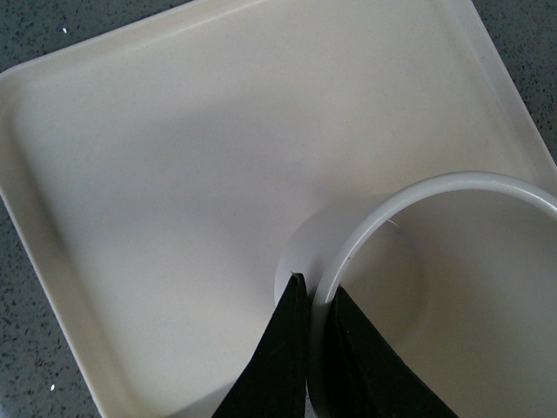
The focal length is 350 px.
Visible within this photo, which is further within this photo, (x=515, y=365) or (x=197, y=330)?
(x=197, y=330)

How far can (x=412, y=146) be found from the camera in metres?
0.222

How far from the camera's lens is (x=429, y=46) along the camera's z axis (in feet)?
0.758

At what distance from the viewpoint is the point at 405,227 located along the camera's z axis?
18.1 centimetres

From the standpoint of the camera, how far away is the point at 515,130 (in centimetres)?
22.5

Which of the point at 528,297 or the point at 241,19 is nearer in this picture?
the point at 528,297

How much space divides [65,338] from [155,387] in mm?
55

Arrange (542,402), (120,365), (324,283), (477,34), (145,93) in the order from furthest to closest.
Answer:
(477,34), (145,93), (120,365), (542,402), (324,283)

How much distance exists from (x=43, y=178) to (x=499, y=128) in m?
0.284

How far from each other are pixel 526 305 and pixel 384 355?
0.083 meters

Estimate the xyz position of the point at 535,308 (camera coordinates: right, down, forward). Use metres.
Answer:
(0.087, 0.032, 0.116)

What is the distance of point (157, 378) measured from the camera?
0.190 metres

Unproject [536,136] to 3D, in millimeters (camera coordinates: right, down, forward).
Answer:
(167, -50, 222)

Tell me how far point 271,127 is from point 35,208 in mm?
143

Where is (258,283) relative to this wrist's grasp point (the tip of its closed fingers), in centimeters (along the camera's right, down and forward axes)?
(-2.0, 1.9, 10.0)

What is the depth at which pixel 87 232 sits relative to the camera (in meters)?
0.195

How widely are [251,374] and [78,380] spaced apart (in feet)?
0.556

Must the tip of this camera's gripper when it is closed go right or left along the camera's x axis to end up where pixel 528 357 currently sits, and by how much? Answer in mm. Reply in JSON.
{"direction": "right", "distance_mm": 75}

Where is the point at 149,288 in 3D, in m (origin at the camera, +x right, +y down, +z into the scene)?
(-0.073, 0.042, 0.195)

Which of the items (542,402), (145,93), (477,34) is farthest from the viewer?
(477,34)

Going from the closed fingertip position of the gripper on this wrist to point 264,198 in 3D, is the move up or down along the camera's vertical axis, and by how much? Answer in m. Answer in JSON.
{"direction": "up", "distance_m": 0.031}

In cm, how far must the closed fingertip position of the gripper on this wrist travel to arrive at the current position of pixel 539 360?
8.2

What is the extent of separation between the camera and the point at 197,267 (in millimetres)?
200

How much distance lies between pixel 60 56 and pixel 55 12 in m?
0.029

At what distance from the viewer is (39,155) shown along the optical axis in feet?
0.648

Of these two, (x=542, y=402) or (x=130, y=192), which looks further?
(x=130, y=192)

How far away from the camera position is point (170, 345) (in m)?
0.193
